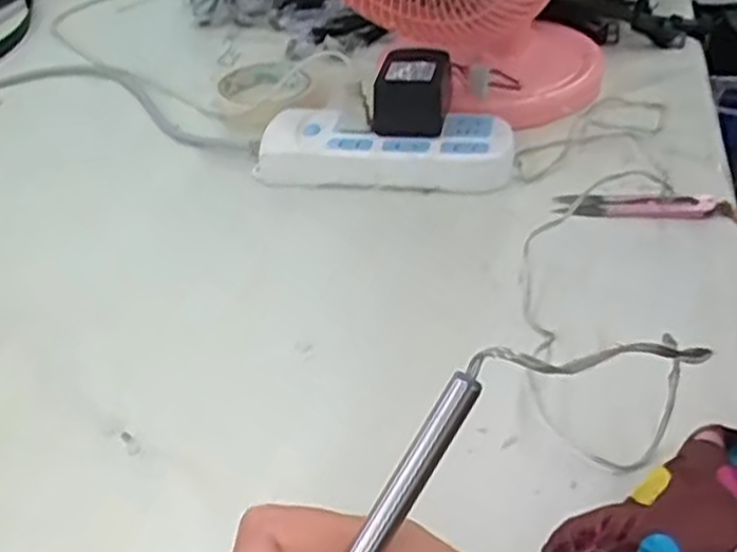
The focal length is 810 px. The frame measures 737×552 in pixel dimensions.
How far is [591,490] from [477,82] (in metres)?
0.369

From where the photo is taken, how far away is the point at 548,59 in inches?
29.94

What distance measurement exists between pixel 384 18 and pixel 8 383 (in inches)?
15.94

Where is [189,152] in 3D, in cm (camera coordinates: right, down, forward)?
(-14.4, -9.9, 64.9)

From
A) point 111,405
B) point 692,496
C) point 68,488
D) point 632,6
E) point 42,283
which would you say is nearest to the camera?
point 692,496

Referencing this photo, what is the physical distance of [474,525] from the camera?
0.377 meters

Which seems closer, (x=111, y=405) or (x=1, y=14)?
(x=111, y=405)

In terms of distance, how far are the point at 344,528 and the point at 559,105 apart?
0.486 m

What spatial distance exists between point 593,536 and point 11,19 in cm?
84.6

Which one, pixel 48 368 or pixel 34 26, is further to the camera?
pixel 34 26

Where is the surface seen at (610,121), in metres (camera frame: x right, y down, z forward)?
(0.187, -0.119, 0.626)

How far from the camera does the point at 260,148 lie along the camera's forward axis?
2.023 ft

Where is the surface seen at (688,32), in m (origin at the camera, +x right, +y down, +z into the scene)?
(0.294, -0.224, 0.745)

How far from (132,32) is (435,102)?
19.83 inches

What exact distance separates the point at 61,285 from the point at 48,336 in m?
0.045

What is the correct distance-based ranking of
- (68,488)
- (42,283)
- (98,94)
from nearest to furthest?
(68,488) < (42,283) < (98,94)

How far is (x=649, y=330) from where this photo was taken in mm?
475

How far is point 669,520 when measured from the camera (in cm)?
27.1

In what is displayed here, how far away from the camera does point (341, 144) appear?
1.947 ft

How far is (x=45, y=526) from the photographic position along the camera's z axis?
1.260 feet

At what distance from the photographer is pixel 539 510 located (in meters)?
0.373

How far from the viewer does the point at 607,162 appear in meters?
0.598

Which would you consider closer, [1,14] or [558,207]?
[558,207]
